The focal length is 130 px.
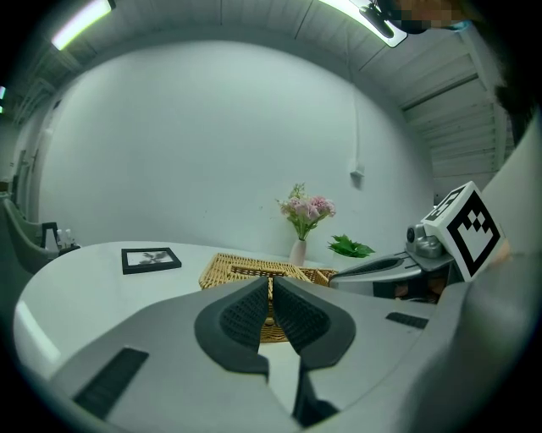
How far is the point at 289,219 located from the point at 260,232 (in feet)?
0.578

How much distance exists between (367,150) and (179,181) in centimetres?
123.8

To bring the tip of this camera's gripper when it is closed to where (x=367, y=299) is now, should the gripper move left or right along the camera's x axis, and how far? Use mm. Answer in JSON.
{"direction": "right", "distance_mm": 50}

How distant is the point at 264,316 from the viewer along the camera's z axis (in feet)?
0.305

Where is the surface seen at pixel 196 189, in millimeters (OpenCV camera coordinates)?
(-355, -124, 546)

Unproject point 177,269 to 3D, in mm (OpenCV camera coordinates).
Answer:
(-265, 154, 298)

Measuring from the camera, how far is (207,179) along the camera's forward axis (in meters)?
0.556

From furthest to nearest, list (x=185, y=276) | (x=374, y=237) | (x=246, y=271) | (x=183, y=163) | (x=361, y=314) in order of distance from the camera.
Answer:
1. (x=374, y=237)
2. (x=183, y=163)
3. (x=185, y=276)
4. (x=246, y=271)
5. (x=361, y=314)

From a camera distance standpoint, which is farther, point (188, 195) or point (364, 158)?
point (364, 158)

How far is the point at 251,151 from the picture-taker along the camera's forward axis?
592 mm

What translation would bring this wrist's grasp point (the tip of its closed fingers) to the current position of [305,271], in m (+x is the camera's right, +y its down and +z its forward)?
(0.080, 0.096, 0.203)

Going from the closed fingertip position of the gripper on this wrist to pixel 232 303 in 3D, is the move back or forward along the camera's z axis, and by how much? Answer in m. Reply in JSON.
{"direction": "back", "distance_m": 0.047}

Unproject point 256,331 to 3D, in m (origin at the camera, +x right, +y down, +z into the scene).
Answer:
(-0.012, 0.091, 0.079)

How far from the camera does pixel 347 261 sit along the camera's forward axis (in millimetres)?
503

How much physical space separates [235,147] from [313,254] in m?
0.710

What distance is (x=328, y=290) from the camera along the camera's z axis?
0.079m

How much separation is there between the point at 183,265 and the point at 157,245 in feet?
0.545

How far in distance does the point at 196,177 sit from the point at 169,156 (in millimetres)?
191

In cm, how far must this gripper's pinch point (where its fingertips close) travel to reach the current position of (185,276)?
31.3

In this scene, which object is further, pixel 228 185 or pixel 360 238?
pixel 360 238

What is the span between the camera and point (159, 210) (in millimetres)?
508

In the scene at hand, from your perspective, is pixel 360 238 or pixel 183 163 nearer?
pixel 183 163

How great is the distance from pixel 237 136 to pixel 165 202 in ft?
1.579

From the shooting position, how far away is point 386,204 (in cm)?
84.6

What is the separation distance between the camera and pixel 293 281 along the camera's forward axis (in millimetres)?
98

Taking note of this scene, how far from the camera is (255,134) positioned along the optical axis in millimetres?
591

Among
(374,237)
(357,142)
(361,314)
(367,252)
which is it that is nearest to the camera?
(361,314)
